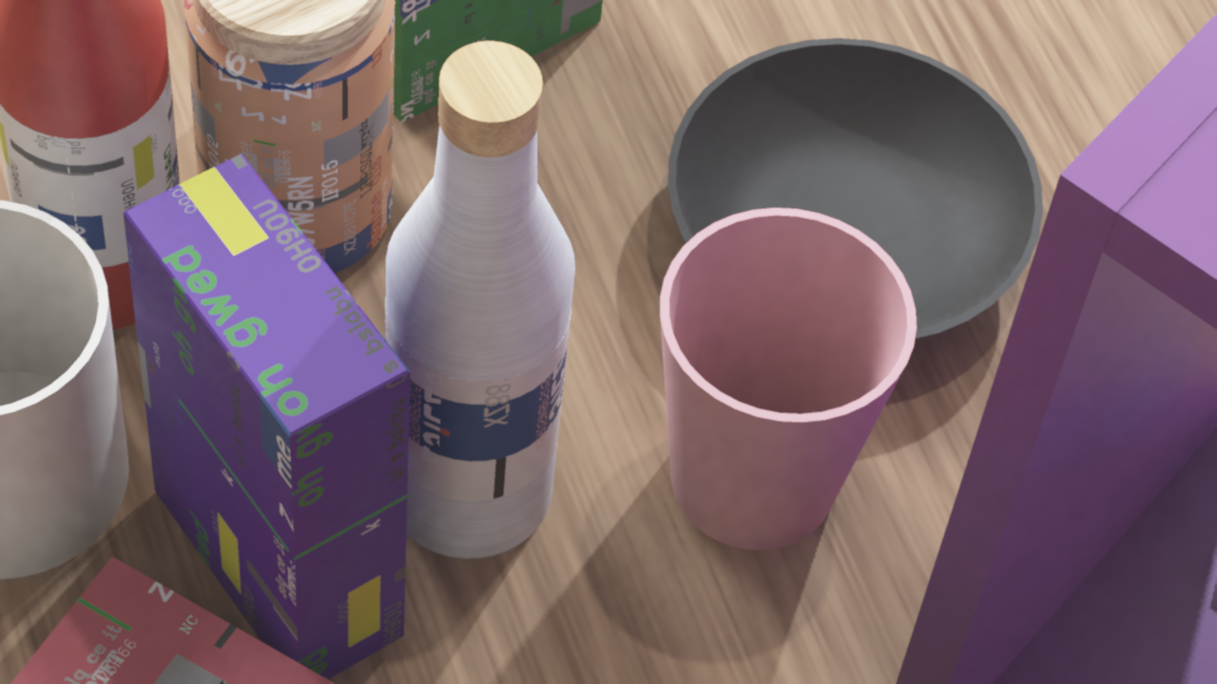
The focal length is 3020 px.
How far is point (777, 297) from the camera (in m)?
1.05
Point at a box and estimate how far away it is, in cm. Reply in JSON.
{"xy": [272, 418], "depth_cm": 88.8}
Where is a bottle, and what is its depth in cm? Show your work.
Location: (481, 313)
Opposite edges: (386, 298), (570, 302)
Span in the image = √((570 - 386)² + (302 - 298)²) = 184 px
Actual span ≈ 5.8 cm
Depth = focal length × actual span / span in the image = 3020 × 5.8 / 184 = 95.2 cm
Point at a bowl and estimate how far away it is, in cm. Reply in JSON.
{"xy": [869, 164], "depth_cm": 115.8}
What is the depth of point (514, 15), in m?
1.15
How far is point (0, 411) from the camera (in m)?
0.95
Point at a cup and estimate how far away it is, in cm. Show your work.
Location: (779, 351)
Opposite edges: (664, 386), (903, 370)
Span in the image = √((903 - 664)² + (386 - 370)²) = 240 px
Actual span ≈ 7.9 cm
Depth = focal length × actual span / span in the image = 3020 × 7.9 / 240 = 99.4 cm
